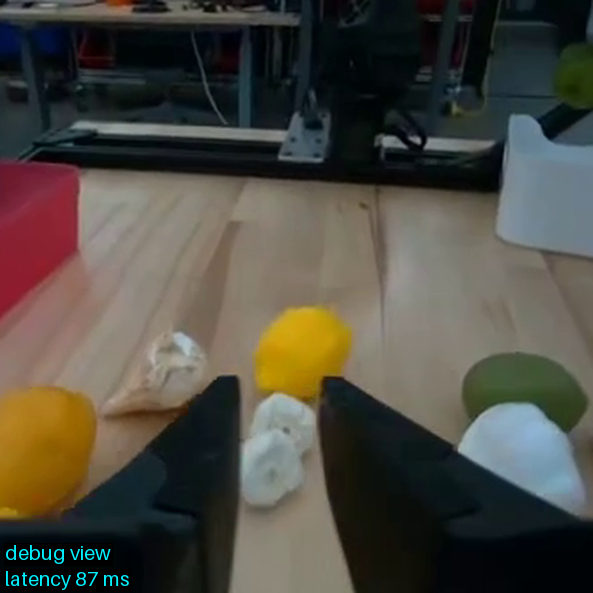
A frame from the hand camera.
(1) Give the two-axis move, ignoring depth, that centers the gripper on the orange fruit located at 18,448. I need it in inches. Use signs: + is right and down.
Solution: -4.1, 3.5
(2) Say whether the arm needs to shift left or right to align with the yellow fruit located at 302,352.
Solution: right
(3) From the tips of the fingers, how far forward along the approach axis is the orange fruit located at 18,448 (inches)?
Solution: 4.6
